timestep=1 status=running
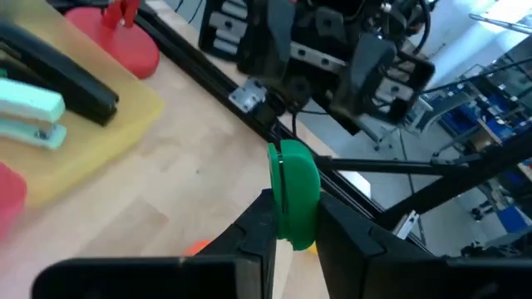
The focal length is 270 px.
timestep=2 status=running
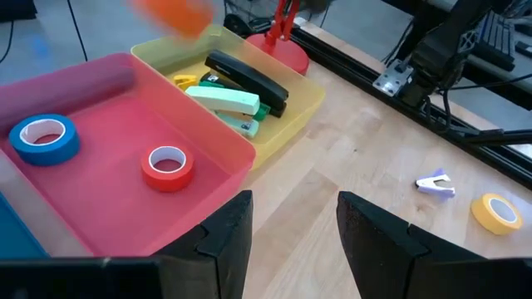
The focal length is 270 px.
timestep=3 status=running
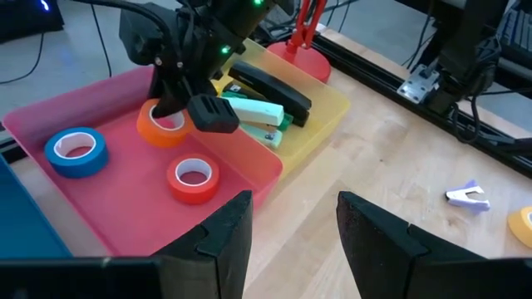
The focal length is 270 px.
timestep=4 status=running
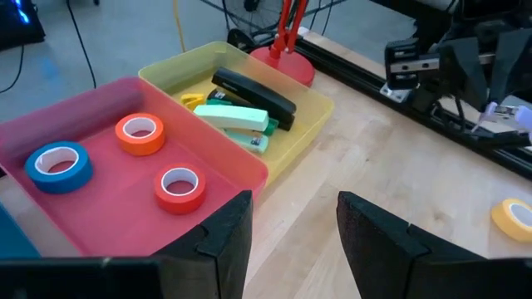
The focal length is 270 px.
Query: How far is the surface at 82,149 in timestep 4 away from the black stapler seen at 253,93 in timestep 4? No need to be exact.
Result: approximately 25 cm
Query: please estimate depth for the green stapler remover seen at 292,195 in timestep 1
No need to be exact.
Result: approximately 9 cm
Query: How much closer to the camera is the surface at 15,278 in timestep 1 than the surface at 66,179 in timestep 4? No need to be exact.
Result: 8 cm
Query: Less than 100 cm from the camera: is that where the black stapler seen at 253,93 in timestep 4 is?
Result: yes
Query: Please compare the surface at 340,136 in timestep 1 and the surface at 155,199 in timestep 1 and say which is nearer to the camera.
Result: the surface at 155,199 in timestep 1
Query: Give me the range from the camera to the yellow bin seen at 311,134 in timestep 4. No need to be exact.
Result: approximately 41 cm
